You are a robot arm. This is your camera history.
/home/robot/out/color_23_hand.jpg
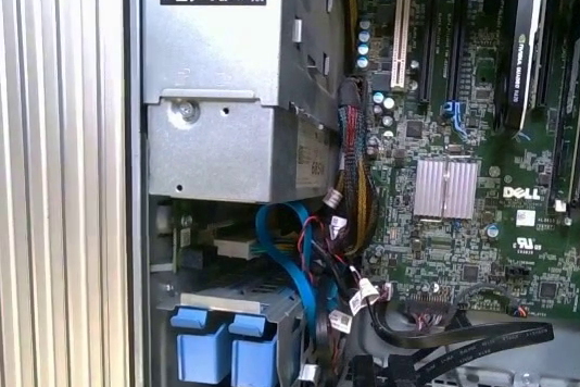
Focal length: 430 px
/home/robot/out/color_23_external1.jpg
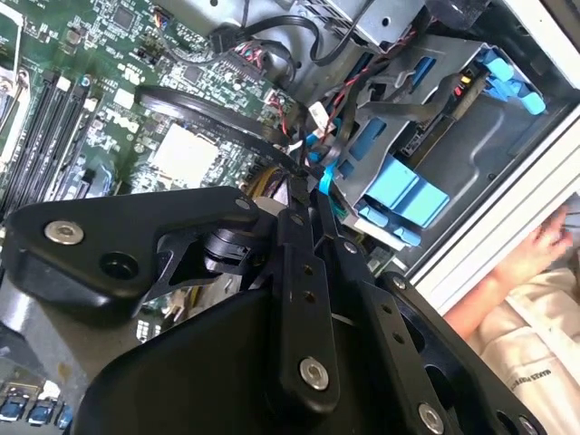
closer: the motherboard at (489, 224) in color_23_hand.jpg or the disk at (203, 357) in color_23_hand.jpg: the disk
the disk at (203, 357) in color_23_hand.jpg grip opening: 3cm
